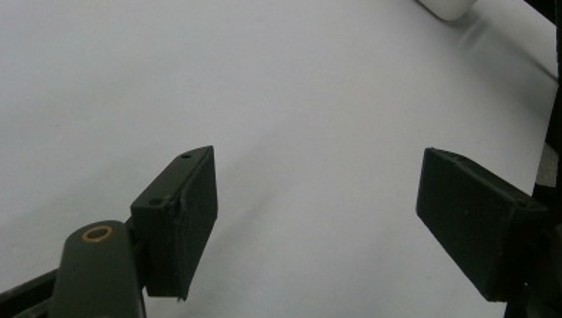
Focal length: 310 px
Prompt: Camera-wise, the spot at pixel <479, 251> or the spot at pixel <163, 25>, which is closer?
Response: the spot at pixel <479, 251>

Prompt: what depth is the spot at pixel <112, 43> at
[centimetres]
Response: about 18.4cm

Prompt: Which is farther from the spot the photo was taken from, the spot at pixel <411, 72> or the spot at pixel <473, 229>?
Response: the spot at pixel <411, 72>

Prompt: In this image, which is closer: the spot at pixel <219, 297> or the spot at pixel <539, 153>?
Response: the spot at pixel <219, 297>

